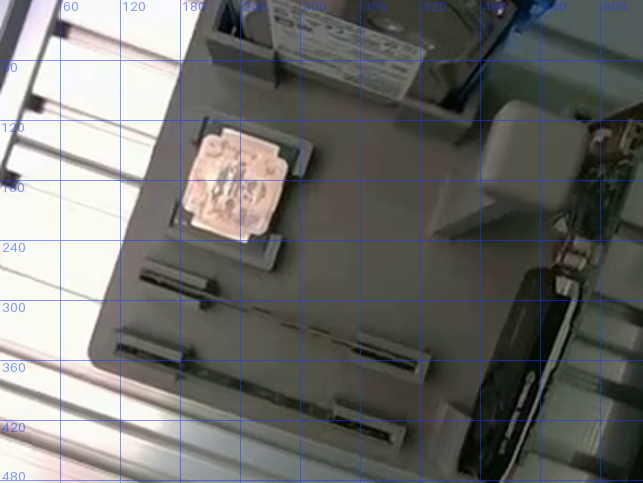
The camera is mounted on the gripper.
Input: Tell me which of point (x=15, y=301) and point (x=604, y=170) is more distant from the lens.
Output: point (x=15, y=301)
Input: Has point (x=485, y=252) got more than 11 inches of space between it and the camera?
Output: yes
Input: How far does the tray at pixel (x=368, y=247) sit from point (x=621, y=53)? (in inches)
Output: 6.5 inches
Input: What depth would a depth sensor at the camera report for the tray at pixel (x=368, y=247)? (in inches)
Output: 14.3 inches
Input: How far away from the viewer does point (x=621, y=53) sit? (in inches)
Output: 15.0 inches
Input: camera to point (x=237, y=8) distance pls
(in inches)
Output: 12.2 inches
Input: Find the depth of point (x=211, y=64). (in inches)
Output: 14.6 inches
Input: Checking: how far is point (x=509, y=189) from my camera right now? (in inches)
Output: 9.1 inches
